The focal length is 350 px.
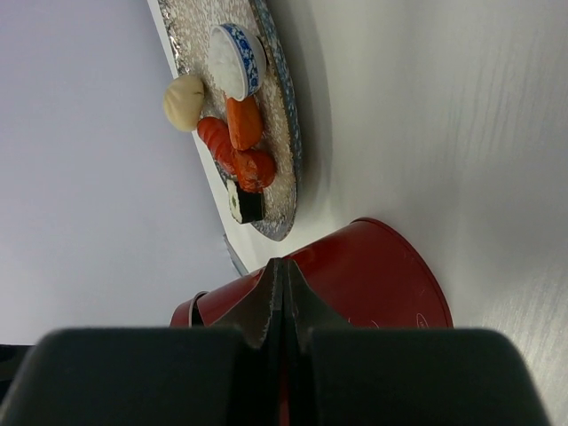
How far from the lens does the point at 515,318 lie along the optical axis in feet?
0.40

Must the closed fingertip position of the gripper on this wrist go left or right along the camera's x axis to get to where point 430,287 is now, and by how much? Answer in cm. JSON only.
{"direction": "right", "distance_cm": 6.4}

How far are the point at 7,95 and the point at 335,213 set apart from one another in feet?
1.95

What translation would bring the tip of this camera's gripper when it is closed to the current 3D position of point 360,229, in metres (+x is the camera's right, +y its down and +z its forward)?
(0.039, -0.013, 0.026)

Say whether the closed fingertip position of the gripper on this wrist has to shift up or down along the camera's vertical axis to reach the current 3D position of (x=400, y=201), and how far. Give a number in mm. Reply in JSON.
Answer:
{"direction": "up", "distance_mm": 26}

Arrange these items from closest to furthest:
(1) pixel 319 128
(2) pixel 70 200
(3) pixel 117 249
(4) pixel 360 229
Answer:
(4) pixel 360 229
(1) pixel 319 128
(2) pixel 70 200
(3) pixel 117 249

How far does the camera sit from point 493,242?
117 millimetres

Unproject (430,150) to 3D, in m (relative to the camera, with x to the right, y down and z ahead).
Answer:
(0.052, -0.024, 0.126)

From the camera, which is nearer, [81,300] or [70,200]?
[70,200]

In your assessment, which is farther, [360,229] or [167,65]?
[167,65]

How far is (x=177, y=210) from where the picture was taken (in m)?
0.76

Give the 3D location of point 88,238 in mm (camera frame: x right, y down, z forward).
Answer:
(-403, 44, 698)

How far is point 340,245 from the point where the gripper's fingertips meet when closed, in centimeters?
3.2

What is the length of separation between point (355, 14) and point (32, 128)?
0.63 m

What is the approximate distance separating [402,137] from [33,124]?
0.65 meters

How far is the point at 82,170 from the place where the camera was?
0.64 meters

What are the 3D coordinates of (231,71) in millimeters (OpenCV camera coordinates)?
(-31, -80, 190)

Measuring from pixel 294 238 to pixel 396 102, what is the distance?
0.665 ft

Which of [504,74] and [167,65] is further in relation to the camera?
[167,65]

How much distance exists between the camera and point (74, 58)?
0.55 meters

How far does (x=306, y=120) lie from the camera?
8.12 inches

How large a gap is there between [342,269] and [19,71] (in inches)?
24.71

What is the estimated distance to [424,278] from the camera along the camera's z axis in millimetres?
152

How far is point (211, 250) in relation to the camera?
0.85m

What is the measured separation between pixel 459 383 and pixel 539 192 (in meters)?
0.09

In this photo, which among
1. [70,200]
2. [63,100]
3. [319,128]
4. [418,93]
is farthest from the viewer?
[70,200]

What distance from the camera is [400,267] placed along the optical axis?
0.502 feet
